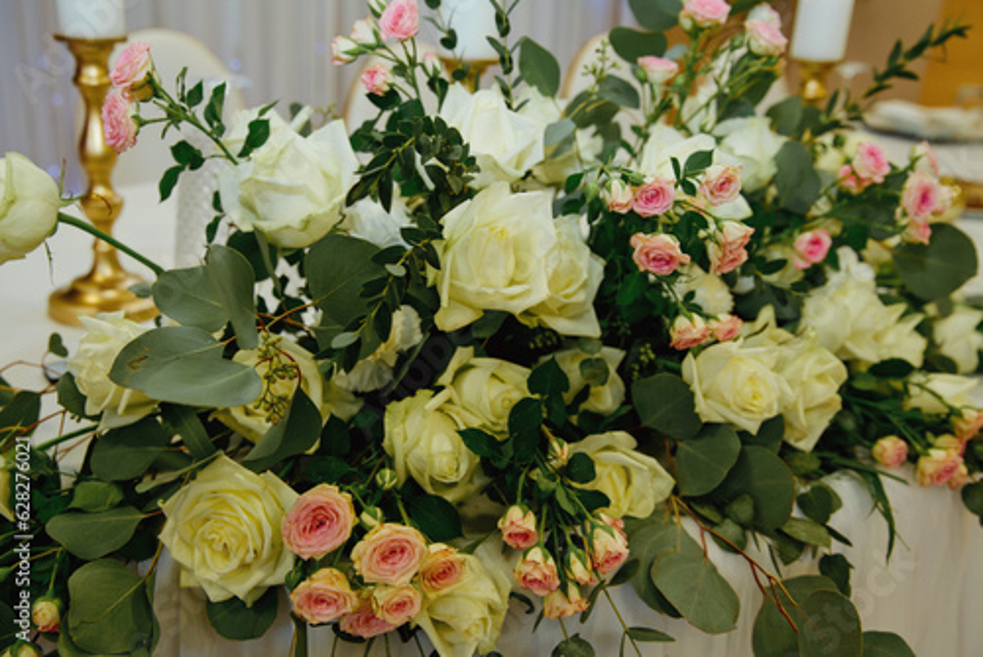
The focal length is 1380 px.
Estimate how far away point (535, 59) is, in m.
0.99
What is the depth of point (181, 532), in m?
0.73
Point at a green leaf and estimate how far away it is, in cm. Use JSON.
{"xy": [185, 368], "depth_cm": 71.0}
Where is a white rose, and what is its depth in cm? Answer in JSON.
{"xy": [494, 254], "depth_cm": 75.8}
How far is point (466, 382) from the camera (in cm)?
79.4
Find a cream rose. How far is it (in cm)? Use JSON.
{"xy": [229, 532], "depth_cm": 72.9}
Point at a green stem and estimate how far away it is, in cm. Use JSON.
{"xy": [109, 240], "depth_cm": 78.5}
